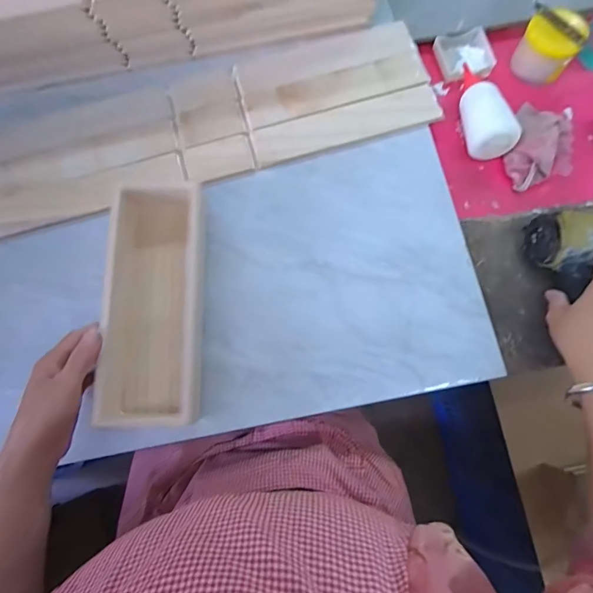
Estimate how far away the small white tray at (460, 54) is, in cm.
59.8
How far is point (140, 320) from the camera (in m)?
0.431
